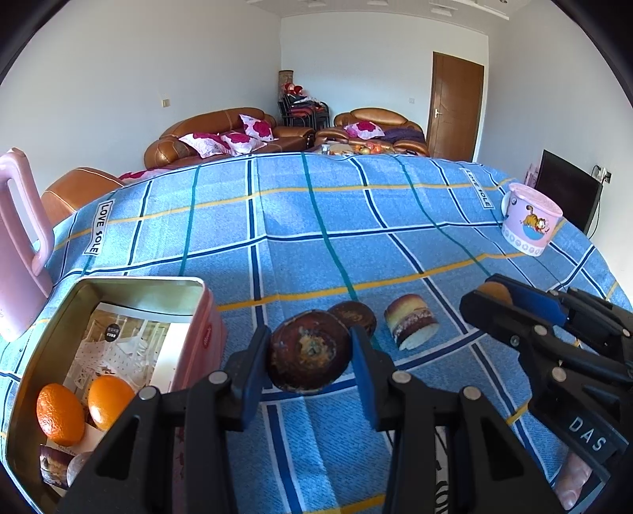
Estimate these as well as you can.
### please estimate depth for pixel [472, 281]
About 0.20m

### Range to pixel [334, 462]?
About 0.10m

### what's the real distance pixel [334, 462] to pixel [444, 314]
About 0.14m

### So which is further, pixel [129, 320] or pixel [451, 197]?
Pixel [451, 197]

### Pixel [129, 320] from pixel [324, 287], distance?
About 0.18m

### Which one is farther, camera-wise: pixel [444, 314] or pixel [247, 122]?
Pixel [247, 122]

